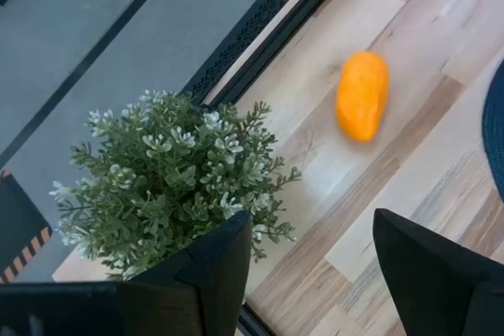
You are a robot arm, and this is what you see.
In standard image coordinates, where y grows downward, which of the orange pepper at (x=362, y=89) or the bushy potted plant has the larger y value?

the bushy potted plant

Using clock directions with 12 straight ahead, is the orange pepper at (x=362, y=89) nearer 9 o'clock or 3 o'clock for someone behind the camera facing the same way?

3 o'clock

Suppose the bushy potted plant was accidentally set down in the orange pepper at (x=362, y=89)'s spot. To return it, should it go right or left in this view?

left

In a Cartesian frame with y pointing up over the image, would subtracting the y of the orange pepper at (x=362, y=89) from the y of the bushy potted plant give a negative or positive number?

negative

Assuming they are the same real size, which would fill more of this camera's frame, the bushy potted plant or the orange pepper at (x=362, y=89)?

the bushy potted plant

